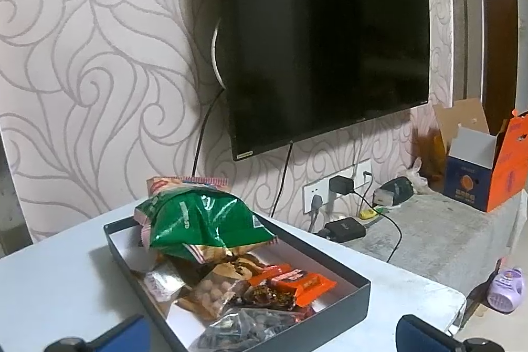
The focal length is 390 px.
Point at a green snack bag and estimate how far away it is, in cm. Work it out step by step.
Pixel: (202, 224)
Edges: (194, 260), (215, 188)
Span in the image = √((215 − 194)² + (260 − 188)²) = 75 px
True span ≈ 7.6 cm
Depth = focal length × true span ÷ span in the image = 390 × 7.6 ÷ 75 = 39.5 cm
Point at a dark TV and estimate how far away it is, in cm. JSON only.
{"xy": [324, 20], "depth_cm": 87.1}
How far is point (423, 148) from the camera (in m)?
1.580
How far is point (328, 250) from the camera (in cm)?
46.7
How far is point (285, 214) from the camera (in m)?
1.104
